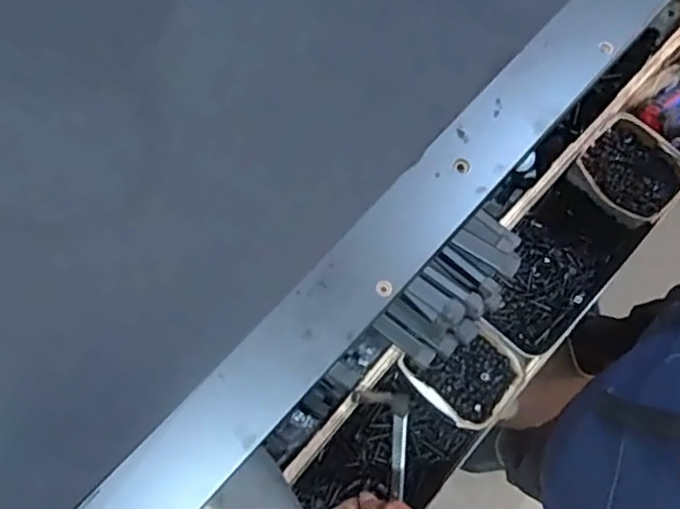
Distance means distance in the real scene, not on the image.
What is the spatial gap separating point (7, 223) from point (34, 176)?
0.045 m

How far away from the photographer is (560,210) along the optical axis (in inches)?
30.00

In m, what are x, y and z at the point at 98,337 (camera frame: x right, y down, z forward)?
(-0.202, 0.070, 0.540)

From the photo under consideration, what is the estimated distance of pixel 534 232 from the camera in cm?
77.7

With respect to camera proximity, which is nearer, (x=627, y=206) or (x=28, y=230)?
(x=28, y=230)

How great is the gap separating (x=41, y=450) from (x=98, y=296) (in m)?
0.133

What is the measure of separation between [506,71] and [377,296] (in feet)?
0.649

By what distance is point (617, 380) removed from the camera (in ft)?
2.026

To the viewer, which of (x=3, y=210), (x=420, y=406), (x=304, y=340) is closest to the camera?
(x=304, y=340)

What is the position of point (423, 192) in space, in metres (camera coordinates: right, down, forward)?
(0.062, -0.046, 0.469)

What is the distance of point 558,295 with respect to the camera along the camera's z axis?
764mm

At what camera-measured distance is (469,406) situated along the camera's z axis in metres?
0.722

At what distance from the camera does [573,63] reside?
1.587 ft

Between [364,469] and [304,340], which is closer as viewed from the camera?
[304,340]

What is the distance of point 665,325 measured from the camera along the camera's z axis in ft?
1.993

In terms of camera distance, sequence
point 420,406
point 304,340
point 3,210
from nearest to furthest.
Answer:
point 304,340 → point 3,210 → point 420,406

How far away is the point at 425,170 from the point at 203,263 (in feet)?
0.760

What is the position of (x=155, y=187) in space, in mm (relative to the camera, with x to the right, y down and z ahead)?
(-166, -61, 580)

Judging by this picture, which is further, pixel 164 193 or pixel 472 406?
pixel 472 406

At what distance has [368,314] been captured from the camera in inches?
17.83

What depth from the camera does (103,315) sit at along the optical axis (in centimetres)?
54.8

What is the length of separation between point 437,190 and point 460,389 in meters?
0.335
